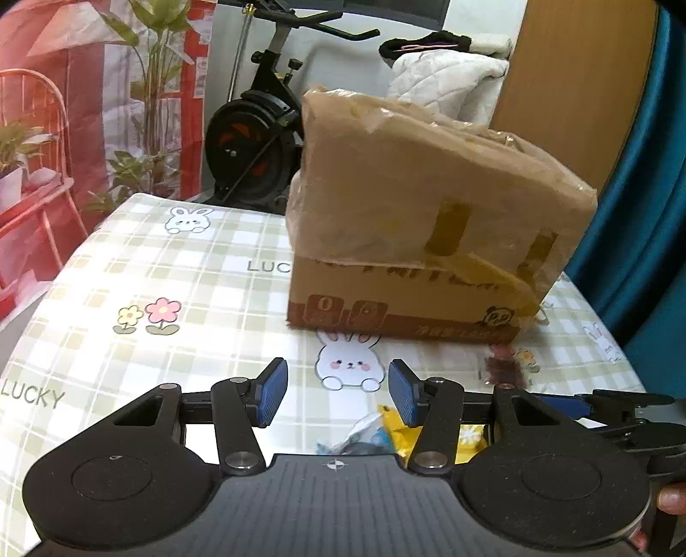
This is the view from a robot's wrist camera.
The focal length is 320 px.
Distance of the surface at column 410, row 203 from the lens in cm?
23.1 cm
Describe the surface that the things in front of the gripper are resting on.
They are on a table covered with a pale checked cloth printed with cartoon rabbits and flowers.
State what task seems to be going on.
The gripper seems to be about to pick up or move the small packets lying in front of it, though the exact task isn't clear.
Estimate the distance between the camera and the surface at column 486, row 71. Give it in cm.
63.8 cm
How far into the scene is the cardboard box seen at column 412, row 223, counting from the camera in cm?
24.3 cm
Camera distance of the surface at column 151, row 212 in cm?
44.3 cm
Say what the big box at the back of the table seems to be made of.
Brown cardboard
